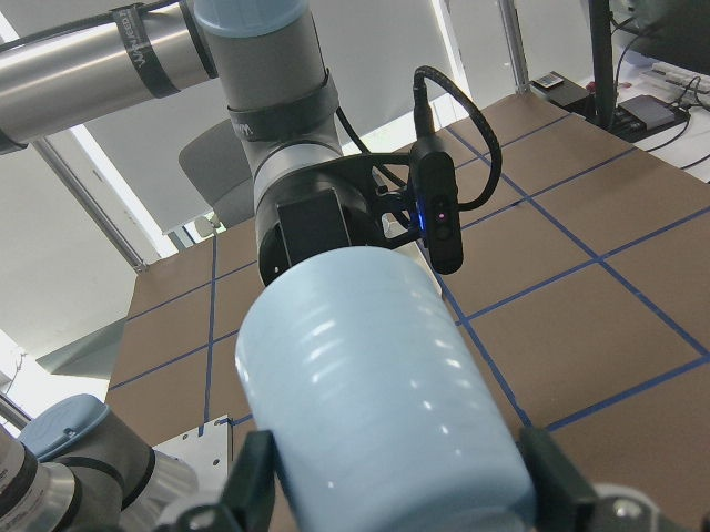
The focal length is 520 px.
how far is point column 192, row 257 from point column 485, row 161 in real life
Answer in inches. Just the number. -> 32
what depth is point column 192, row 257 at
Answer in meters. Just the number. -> 1.41
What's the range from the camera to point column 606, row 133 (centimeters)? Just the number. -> 111
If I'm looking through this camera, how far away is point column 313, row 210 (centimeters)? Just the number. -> 23
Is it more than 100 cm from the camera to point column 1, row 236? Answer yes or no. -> Yes
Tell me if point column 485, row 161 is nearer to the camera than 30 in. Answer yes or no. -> No
